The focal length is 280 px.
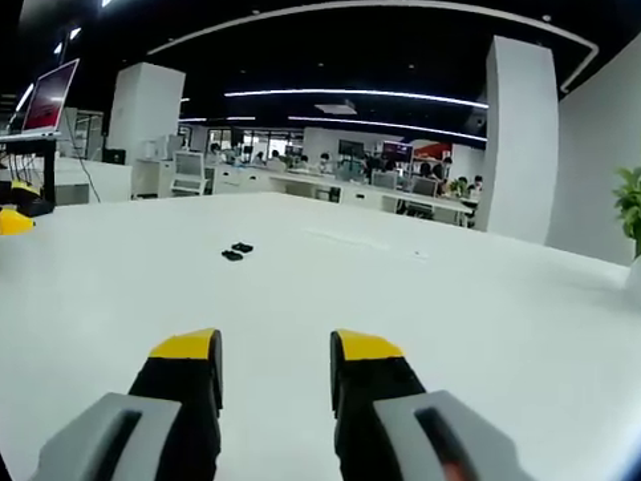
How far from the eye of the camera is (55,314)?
155 mm

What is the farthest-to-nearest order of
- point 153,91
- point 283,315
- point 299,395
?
1. point 153,91
2. point 283,315
3. point 299,395

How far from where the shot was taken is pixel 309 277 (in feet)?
1.224

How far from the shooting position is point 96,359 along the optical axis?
0.138 m

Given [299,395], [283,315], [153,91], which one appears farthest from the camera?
[153,91]

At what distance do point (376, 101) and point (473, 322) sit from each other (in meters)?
5.215

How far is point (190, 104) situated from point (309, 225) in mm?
5755

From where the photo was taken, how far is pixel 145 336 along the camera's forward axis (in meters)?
0.184

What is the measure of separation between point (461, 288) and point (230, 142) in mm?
5451

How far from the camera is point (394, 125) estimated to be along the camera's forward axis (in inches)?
186.32

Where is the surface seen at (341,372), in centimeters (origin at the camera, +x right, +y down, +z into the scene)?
(0.9, 4.9, 9.6)

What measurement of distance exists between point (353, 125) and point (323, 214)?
4.604 meters

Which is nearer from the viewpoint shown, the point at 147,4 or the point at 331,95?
the point at 147,4

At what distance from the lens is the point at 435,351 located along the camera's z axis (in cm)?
23.9

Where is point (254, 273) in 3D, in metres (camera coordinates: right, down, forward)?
(-0.084, 0.042, 0.351)

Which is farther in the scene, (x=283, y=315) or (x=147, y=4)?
(x=147, y=4)

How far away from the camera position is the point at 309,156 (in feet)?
16.956

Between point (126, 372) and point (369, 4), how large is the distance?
331.5cm

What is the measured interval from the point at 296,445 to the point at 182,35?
470.1 centimetres

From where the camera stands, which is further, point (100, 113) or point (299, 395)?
point (100, 113)

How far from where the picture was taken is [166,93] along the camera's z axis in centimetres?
396.4

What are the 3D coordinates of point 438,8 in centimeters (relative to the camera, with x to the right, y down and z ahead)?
(139.7, -237.5, 202.8)

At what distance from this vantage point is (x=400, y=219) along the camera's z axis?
957 mm
